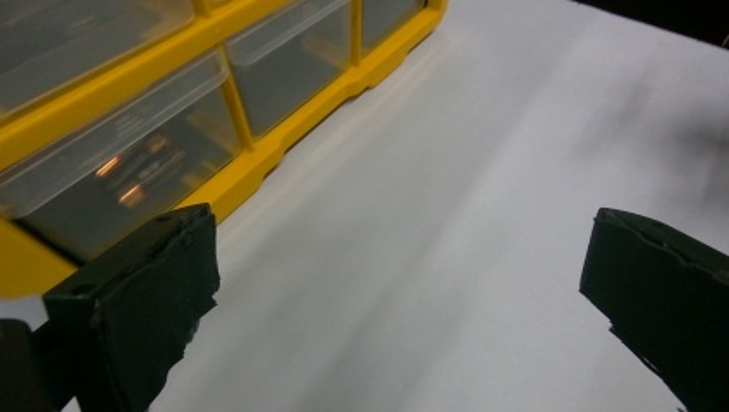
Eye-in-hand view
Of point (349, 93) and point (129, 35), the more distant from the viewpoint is point (349, 93).
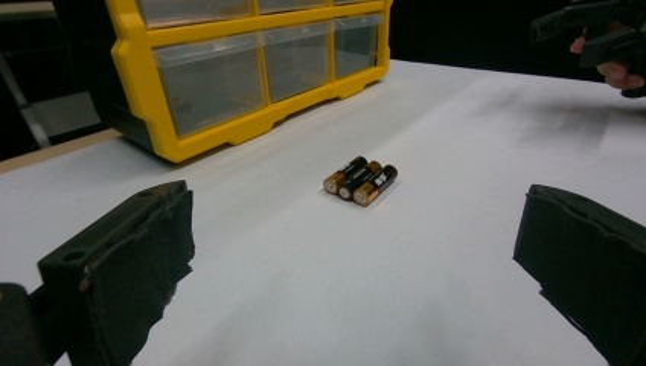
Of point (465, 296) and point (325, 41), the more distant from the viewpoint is point (325, 41).
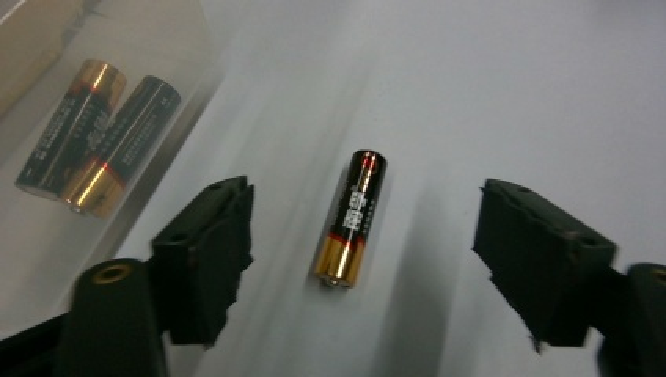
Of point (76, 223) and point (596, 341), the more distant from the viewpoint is point (76, 223).
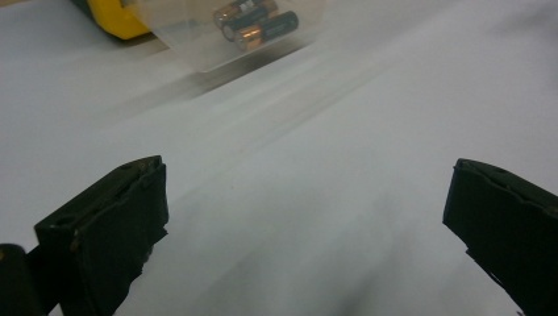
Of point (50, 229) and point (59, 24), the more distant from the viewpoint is point (59, 24).
